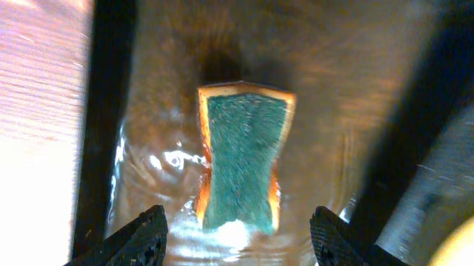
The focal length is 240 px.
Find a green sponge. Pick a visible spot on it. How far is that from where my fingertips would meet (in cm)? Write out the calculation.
Where the fingertips would meet: at (236, 218), depth ≈ 9.5 cm
Green sponge: at (246, 110), depth ≈ 12.7 cm
Forward = object depth − fingertip depth = 12.7 − 9.5 = 3.2 cm
Right of the fingertips ≈ 0.5 cm
Down from the fingertips ≈ -4.6 cm
Distance = √(forward² + right² + down²) = √(3.2² + 0.5² + (-4.6)²) = 5.6 cm
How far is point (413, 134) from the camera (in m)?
0.154
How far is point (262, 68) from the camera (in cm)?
14.8
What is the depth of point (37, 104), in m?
0.147
